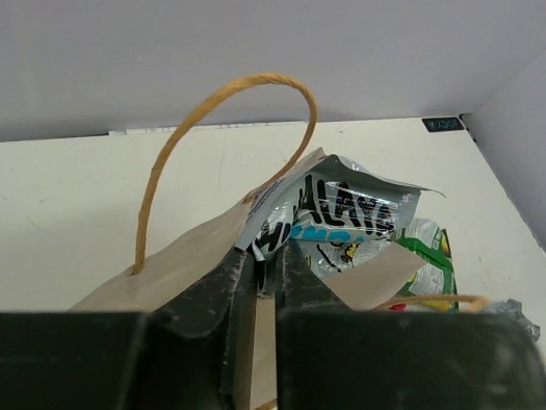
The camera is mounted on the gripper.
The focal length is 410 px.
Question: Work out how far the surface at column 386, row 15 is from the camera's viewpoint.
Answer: Its depth is about 51.2 cm.

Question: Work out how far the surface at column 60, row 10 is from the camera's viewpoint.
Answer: Its depth is about 37.2 cm.

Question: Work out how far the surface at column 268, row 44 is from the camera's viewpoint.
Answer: Its depth is about 49.3 cm.

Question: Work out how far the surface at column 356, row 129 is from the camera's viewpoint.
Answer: Its depth is about 70.0 cm.

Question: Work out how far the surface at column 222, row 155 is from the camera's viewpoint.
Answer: Its depth is about 57.3 cm.

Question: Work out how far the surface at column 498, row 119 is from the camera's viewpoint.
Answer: Its depth is about 81.5 cm.

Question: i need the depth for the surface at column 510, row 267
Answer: It's roughly 67.2 cm from the lens.

